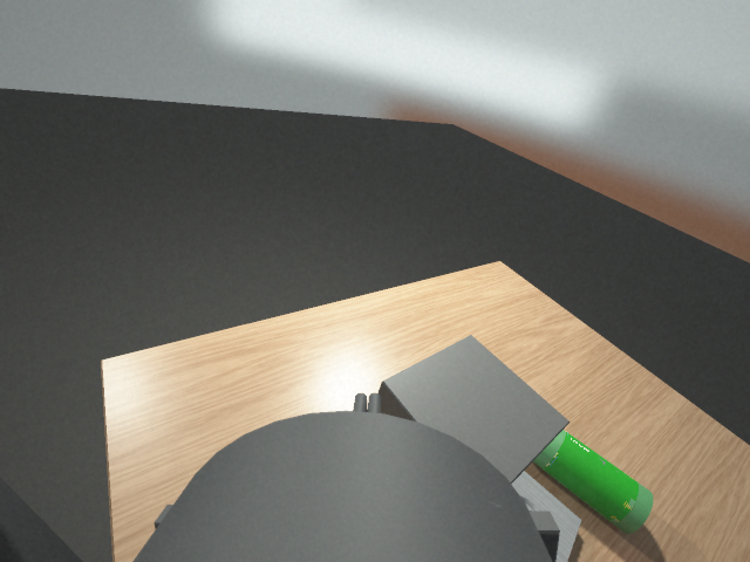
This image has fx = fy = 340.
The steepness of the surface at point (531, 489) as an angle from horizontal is 0 degrees.
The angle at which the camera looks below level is 36 degrees.
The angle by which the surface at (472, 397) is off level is 0 degrees.
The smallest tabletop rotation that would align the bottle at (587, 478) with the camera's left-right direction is 40 degrees.
